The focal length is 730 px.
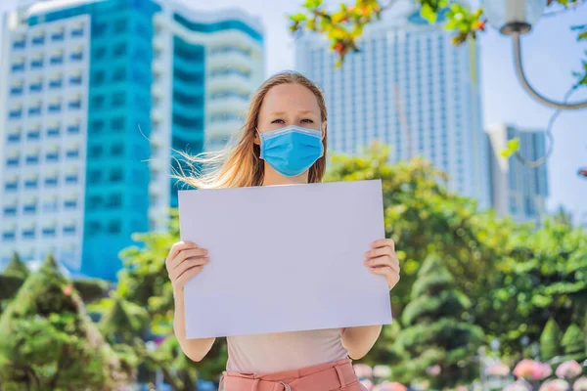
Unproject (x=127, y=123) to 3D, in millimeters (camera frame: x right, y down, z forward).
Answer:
(-12329, -5346, 54375)

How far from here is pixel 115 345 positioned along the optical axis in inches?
396

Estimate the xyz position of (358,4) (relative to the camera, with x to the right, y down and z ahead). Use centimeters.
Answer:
(37, -108, 414)

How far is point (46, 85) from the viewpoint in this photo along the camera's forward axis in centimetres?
5959

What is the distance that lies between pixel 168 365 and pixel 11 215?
49.6 m

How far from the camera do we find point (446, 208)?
16.7 m

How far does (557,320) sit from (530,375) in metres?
10.2

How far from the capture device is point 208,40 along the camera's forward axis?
63656mm

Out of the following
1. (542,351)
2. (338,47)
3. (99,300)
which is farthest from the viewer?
(99,300)

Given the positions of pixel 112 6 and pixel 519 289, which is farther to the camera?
pixel 112 6

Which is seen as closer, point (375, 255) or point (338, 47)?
point (375, 255)

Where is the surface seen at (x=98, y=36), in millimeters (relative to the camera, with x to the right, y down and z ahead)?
(-15536, -12655, 58219)

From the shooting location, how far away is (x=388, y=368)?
1072cm

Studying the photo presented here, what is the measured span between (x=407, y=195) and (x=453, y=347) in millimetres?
6136

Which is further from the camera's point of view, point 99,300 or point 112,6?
point 112,6

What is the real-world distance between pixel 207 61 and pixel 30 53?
1461cm

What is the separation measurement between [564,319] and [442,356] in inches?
339

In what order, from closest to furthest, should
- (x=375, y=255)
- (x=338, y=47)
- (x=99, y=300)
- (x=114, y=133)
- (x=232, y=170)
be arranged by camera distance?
(x=375, y=255) < (x=232, y=170) < (x=338, y=47) < (x=99, y=300) < (x=114, y=133)

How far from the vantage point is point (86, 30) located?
58688 millimetres

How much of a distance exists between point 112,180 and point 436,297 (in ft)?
151

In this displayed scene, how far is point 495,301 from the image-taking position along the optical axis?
1741 cm

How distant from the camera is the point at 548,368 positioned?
9.26m

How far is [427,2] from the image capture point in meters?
3.96
